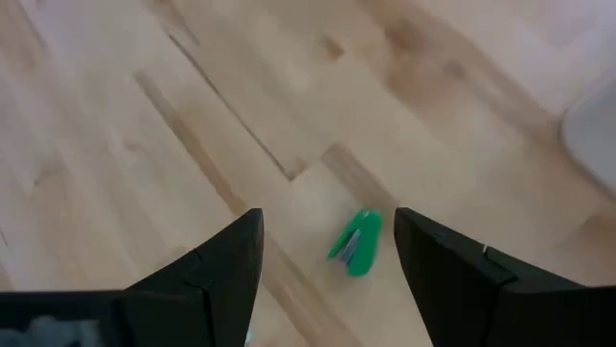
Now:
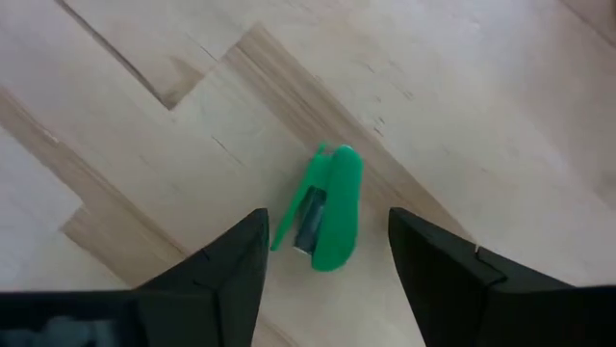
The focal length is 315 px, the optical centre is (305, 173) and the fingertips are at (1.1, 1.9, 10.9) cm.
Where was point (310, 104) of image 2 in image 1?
[365, 184]
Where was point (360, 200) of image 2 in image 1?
[379, 239]
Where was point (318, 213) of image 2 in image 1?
[357, 240]
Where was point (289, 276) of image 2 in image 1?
[336, 279]
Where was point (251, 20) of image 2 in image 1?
[335, 139]
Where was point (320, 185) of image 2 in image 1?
[361, 226]
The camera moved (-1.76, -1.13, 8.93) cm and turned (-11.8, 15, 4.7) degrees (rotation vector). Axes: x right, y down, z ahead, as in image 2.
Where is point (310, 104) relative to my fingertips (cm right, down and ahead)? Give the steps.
In image 1: (365, 184)
Lens distortion: small
With the camera's turn undone = (365, 184) rotated by (11.8, -15, -4.7) degrees = (280, 117)
Shift in x = 280 - 310 = -30 px
Pixels from centre = 280 - 305 = -25 px
Depth = (focal length * move right - pixels from centre * move ahead) / shift = (315 * (-1.76) - (-25) * 8.93) / (-30) = (-554.4 - (-223.25)) / (-30) = -331.15 / (-30) = 11.0 cm
Right of the camera = (x - centre x) * depth / focal length = (310 - 305) * 11.0 / 315 = 0.2 cm
Down from the camera = (y - centre y) * depth / focal length = (104 - 173) * 11.0 / 315 = -2.4 cm
From the fingertips = (right, down, depth) - fingertips = (0.2, -2.4, 11.0) - (1.1, 1.9, 10.9) = (-0.9, -4.3, 0.1) cm
Between the fingers? no
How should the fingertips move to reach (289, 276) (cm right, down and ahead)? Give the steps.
In image 1: (336, 279)
Lens distortion: small
With the camera's turn undone = (336, 279) rotated by (11.8, -15, -4.7) degrees = (259, 211)
Shift in y = 211 - 276 = -65 px
Pixels from centre = 211 - 173 = 38 px
Depth = (focal length * move down - pixels from centre * move ahead) / shift = (315 * (-1.13) - 38 * 8.93) / (-65) = (-355.95 - 339.34) / (-65) = -695.29 / (-65) = 10.7 cm
Right of the camera = (x - centre x) * depth / focal length = (289 - 305) * 10.7 / 315 = -0.5 cm
Down from the camera = (y - centre y) * depth / focal length = (276 - 173) * 10.7 / 315 = 3.5 cm
From the fingertips = (right, down, depth) - fingertips = (-0.5, 3.5, 10.7) - (1.1, 1.9, 10.9) = (-1.6, 1.6, -0.2) cm
Between the fingers? maybe
